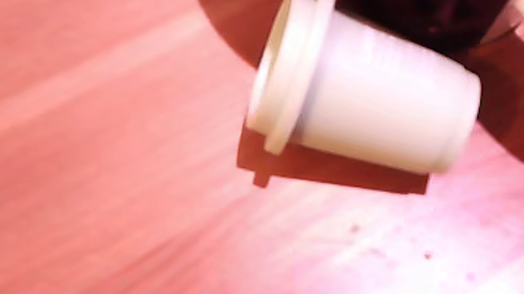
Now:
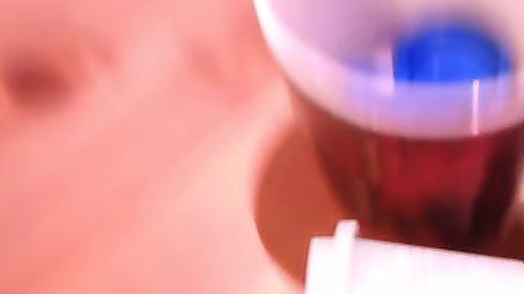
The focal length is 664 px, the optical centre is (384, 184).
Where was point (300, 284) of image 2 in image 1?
[226, 45]
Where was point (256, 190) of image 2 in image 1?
out of view
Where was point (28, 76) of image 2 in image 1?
out of view
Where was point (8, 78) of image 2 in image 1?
out of view
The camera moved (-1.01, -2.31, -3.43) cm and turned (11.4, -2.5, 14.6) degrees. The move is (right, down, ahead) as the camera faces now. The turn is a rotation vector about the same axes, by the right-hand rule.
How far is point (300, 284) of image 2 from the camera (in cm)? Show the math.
Same point in image 1: (226, 45)
Lens distortion: small
With the camera's turn undone = (226, 45) rotated by (-11.4, 2.5, -14.6) degrees = (246, 218)
Disparity in y = 218 - 284 = -66 px
Pixels from centre = 218 - 184 = 34 px
Depth = (focal length * move down - pixels from centre * move ahead) / disparity = (664 * (-2.31) - 34 * (-3.43)) / (-66) = (-1533.84 - (-116.62)) / (-66) = -1417.22 / (-66) = 21.5 cm
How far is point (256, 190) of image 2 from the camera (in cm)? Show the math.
Same point in image 1: out of view, so can't triangulate
Depth ≈ 22.9 cm
